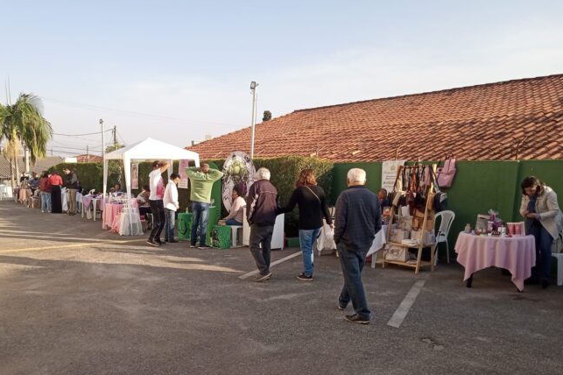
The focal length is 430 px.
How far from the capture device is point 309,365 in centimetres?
374

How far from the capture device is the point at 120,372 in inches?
141

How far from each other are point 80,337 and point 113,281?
2.28 metres

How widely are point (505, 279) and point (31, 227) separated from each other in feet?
41.8

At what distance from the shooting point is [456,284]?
265 inches

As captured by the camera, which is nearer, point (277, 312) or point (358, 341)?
point (358, 341)

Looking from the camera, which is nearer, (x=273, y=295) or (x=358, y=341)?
(x=358, y=341)

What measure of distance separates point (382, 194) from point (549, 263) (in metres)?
3.23

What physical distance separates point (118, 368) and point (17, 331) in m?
1.61

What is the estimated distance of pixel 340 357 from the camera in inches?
155

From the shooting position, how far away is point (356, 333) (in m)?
4.52

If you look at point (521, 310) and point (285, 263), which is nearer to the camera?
point (521, 310)

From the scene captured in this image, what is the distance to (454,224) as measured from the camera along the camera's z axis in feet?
28.8

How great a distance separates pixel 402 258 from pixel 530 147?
3906mm

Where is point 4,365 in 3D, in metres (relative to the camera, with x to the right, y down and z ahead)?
(-2.39, 1.54, 3.70)

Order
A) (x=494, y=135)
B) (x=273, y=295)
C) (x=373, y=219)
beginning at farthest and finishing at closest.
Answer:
(x=494, y=135) → (x=273, y=295) → (x=373, y=219)

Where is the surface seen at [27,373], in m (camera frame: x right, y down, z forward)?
(-2.11, 1.54, 3.56)

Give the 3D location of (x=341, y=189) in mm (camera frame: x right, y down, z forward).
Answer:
(1552, 56, 11006)

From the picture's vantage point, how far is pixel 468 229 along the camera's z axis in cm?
684

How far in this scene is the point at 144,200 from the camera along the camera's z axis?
41.8ft

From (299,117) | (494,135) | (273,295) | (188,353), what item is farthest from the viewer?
(299,117)

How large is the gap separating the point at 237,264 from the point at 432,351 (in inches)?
175

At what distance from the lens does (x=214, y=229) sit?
9.66 m
